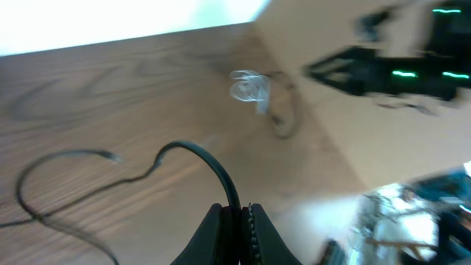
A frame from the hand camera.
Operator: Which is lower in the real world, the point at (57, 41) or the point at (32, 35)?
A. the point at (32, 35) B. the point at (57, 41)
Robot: B
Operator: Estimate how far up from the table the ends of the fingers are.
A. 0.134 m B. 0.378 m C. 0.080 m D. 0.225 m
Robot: B
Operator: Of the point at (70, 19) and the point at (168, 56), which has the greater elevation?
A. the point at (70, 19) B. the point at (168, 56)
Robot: A
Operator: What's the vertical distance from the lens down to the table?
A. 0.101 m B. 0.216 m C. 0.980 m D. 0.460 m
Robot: D
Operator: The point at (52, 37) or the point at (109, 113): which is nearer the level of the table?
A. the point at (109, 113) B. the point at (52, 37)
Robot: A
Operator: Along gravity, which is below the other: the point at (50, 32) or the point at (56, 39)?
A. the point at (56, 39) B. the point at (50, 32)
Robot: A
